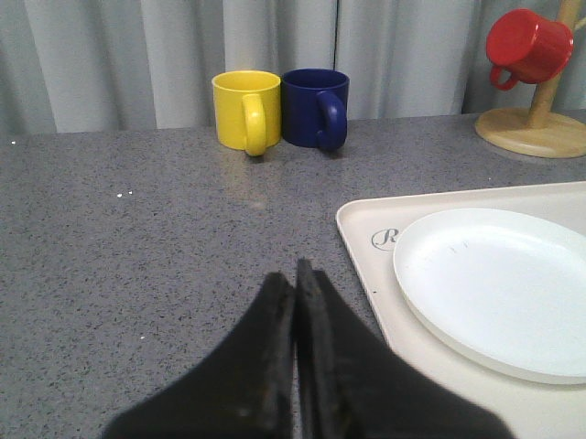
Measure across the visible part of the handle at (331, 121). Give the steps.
Physical size ≈ 7.0 cm
Edge pixels: (331, 92), (331, 150)
Apparent size = 150 - 92 = 58 px
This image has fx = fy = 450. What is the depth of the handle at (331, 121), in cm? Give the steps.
Depth = focal length * physical size / apparent size = 450 * 7.0 / 58 = 54.3 cm
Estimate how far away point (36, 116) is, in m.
0.65
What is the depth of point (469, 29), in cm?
62.4
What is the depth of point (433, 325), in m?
0.31
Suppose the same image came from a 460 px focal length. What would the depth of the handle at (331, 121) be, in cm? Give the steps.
Depth = focal length * physical size / apparent size = 460 * 7.0 / 58 = 55.5 cm
